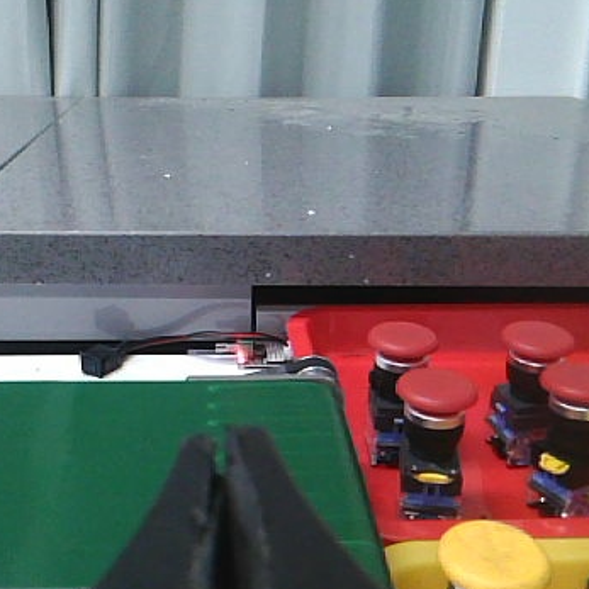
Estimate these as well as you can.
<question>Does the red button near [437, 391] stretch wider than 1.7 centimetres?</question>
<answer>yes</answer>
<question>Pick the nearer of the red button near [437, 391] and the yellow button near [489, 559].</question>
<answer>the yellow button</answer>
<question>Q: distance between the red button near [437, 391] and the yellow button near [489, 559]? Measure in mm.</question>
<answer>122 millimetres</answer>
